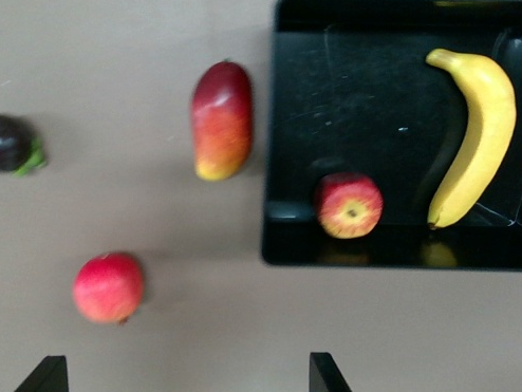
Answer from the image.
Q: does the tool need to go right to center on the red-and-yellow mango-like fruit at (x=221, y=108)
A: Yes
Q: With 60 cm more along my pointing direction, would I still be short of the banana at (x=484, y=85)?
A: No
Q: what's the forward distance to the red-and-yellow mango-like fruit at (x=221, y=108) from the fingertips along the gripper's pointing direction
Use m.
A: 0.241 m
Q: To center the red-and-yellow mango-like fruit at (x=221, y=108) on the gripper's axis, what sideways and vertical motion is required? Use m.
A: Right 0.014 m, up 0.138 m
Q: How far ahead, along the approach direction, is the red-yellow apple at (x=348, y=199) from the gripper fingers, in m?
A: 0.253 m
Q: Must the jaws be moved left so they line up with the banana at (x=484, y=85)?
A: No
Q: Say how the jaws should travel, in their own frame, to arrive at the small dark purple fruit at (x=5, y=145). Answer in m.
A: Left 0.207 m, up 0.104 m, forward 0.264 m
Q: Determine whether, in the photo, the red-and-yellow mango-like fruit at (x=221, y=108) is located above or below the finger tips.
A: Above
